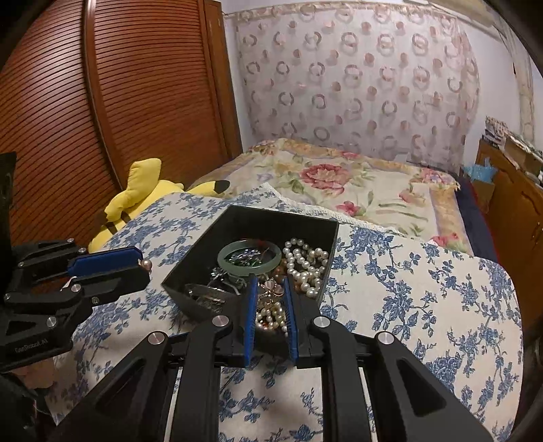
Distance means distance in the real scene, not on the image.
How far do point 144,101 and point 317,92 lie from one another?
4.913 ft

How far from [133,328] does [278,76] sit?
213.1 centimetres

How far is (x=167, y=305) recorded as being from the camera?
8.21 inches

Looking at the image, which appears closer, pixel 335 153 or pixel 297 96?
pixel 335 153

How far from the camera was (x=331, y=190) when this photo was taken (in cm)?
88.6

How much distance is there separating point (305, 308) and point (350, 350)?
0.033m

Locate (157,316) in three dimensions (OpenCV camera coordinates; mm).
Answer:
(-127, 98, 197)

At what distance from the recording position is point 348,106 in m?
1.538

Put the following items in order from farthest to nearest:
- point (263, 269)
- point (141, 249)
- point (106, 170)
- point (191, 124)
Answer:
point (191, 124) → point (106, 170) → point (141, 249) → point (263, 269)

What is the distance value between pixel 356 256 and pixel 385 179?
89.6 cm

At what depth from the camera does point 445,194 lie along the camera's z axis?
76.4 cm

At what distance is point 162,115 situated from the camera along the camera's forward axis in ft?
2.562

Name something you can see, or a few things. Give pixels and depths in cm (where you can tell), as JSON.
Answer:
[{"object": "wooden slatted wardrobe", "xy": [101, 101]}, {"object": "green jade bangle", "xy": [249, 245]}, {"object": "yellow plush toy", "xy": [142, 197], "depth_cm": 56.1}]

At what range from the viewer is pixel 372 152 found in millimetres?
1707

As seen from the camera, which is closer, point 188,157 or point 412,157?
point 188,157

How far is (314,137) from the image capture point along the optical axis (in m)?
1.880

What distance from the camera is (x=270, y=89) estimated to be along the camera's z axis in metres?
1.722

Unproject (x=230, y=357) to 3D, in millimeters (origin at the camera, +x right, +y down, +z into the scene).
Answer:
(-14, 45, 64)
